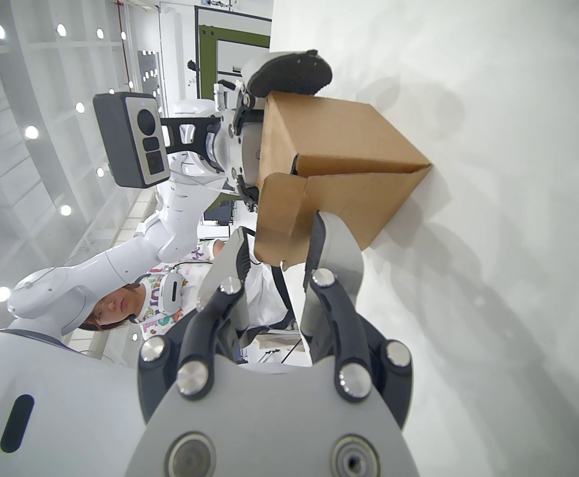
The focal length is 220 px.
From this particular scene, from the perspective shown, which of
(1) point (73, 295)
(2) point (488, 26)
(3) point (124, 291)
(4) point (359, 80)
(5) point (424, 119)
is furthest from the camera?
(3) point (124, 291)

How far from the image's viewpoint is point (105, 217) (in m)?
4.726

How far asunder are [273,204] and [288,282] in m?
0.323

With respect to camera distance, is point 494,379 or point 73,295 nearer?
point 494,379

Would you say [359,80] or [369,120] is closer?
[369,120]

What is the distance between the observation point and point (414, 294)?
13.3 cm

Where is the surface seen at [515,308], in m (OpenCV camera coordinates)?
(0.095, 0.035, 0.081)

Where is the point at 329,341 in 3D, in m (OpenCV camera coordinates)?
(0.015, 0.040, 0.073)

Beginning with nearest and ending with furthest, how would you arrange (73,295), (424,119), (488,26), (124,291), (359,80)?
(488,26)
(424,119)
(359,80)
(73,295)
(124,291)

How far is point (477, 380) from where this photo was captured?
94 millimetres

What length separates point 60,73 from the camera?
11.430ft

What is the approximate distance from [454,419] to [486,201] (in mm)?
118

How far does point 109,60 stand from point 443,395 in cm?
707.2

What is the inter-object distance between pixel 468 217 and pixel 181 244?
1.623 ft

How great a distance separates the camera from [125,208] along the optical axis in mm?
5264

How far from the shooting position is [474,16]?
88mm

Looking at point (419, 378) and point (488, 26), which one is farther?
point (419, 378)

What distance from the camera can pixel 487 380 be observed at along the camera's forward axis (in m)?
0.090

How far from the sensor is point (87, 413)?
0.276m

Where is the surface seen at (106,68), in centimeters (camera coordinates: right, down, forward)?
(-399.4, -348.4, 446.6)

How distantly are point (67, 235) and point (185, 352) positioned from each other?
5797 mm

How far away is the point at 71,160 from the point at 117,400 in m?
5.570

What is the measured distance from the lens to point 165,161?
178 millimetres
